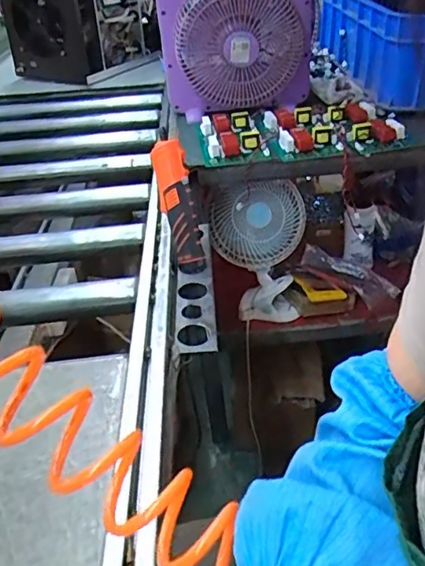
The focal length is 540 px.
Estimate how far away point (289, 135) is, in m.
1.038
